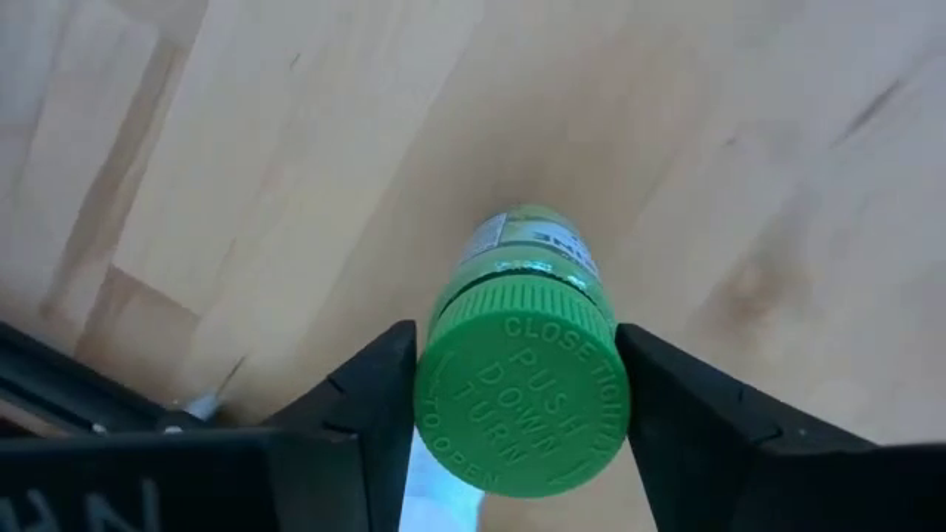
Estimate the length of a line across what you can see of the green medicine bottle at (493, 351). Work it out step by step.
True size ~ 3.7 cm
Opposite edges: (423, 351), (617, 351)
Size in the image = 617 - 423 = 194 px
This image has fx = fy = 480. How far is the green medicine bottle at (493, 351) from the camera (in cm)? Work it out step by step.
Depth = focal length * true size / size in the image = 480 * 3.7 / 194 = 9.2 cm
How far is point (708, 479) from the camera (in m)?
0.071
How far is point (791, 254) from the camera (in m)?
0.198
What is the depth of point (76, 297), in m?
0.213
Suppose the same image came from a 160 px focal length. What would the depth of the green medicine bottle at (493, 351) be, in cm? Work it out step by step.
Depth = focal length * true size / size in the image = 160 * 3.7 / 194 = 3.1 cm
